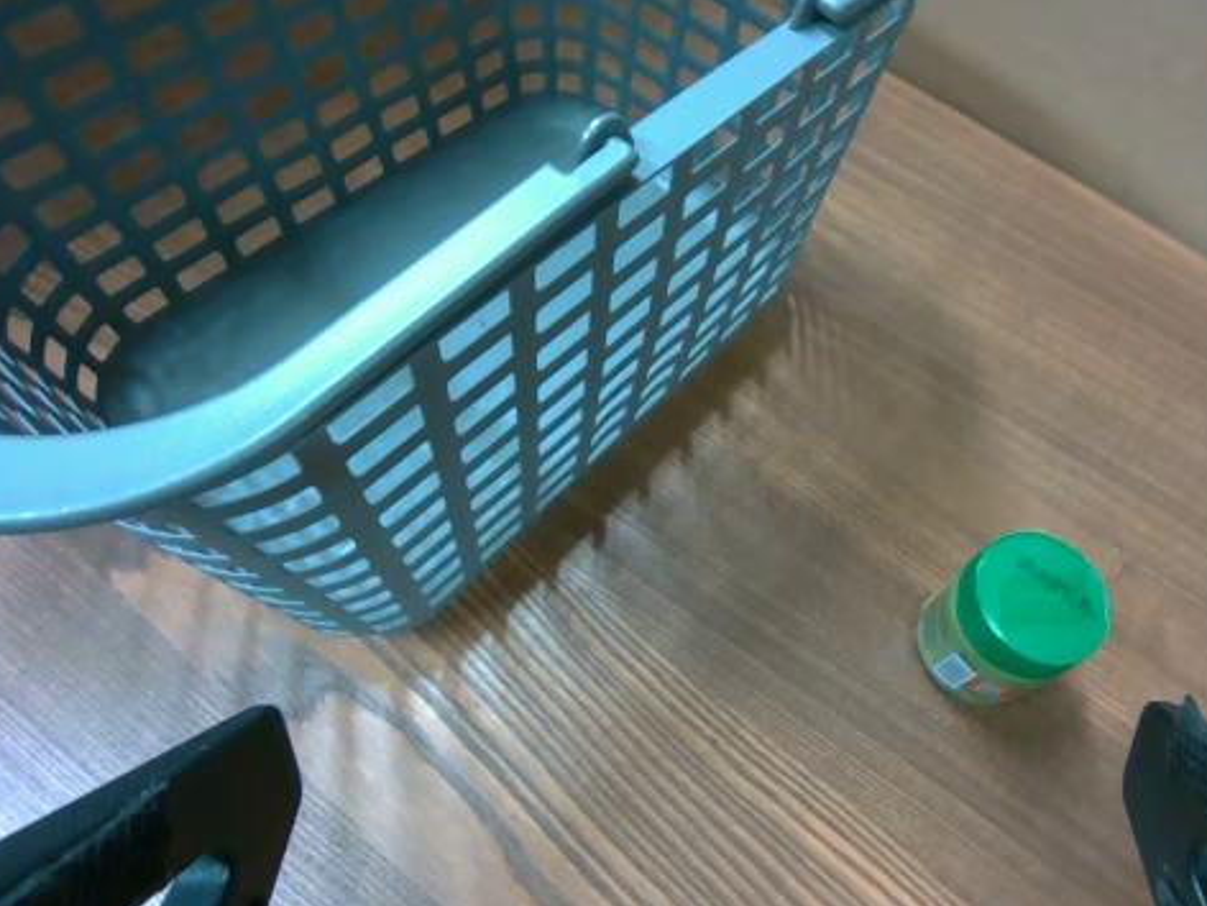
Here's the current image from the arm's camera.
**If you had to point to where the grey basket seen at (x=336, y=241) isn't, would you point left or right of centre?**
right

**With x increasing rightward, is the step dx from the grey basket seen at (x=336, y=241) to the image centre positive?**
yes

